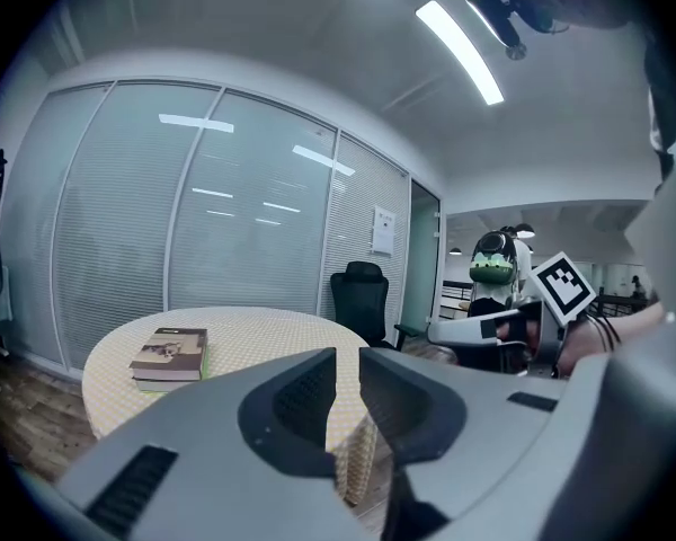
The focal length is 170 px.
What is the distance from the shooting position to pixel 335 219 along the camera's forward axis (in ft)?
4.534

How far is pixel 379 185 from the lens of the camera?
64.05 inches

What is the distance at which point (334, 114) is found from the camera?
4.185ft

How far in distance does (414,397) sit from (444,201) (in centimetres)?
314.4

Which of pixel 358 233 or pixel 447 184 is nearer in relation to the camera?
pixel 358 233

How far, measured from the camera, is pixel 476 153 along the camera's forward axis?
193.8cm

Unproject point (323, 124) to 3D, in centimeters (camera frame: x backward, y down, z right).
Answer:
(-124.1, -131.5, -13.2)

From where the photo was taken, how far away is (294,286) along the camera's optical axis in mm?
1247

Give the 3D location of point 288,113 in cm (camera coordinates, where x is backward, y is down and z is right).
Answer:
(-107.3, -130.3, -41.3)

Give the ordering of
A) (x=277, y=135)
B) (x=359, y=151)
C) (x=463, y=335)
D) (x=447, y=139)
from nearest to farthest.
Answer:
(x=463, y=335) → (x=277, y=135) → (x=359, y=151) → (x=447, y=139)

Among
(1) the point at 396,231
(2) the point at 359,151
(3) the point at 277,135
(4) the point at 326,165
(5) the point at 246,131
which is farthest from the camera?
(1) the point at 396,231

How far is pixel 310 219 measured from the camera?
127.3 cm

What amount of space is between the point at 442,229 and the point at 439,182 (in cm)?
79.8

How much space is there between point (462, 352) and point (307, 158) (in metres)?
1.502

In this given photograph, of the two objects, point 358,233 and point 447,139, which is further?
point 447,139

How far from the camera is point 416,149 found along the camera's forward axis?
195.9cm

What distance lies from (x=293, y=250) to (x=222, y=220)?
52.7 cm

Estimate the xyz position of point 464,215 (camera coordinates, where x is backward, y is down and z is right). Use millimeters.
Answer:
(-2269, -871, 2032)

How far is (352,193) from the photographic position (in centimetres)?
145.7

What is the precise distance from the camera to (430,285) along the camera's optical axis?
2429mm

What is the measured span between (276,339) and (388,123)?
8.134ft

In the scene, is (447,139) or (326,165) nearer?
(326,165)

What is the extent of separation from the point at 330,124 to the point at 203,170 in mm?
1133
